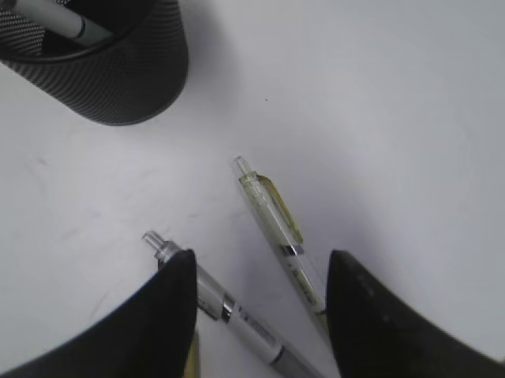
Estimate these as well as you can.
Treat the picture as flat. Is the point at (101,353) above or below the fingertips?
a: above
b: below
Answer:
b
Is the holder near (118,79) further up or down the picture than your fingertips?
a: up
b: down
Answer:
a
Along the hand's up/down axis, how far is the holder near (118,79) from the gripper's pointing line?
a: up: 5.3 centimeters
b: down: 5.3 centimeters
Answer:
a
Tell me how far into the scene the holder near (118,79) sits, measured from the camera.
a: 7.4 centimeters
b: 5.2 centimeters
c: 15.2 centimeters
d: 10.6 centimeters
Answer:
c
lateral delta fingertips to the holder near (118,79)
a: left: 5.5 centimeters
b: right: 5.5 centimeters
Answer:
a
